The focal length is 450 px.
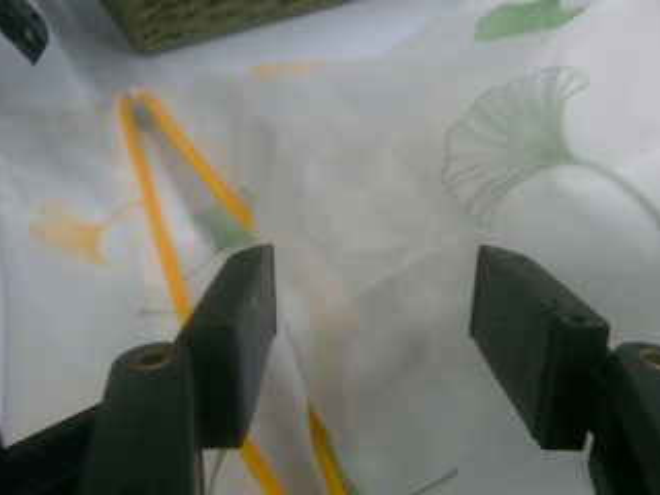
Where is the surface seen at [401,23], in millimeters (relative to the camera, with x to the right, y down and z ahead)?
(56, -175, 349)

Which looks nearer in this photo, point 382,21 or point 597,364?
point 597,364

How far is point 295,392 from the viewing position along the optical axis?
180mm

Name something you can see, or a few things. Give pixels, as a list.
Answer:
- fabric (413, 155)

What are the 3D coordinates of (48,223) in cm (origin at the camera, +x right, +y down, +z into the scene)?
(-13.6, -1.1, 21.7)

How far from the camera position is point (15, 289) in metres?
0.199

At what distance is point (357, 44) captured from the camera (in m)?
0.327

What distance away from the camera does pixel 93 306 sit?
0.199 meters

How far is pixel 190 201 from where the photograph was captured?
0.759 feet

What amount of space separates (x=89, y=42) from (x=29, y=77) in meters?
0.045

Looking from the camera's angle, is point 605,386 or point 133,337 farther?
point 133,337

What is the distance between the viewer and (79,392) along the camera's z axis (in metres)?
0.180

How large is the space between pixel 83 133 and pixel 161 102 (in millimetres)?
46

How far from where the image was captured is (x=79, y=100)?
0.861 ft

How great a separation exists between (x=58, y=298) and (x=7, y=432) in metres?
0.056

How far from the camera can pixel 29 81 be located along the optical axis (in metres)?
0.265

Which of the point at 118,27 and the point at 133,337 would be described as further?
the point at 118,27
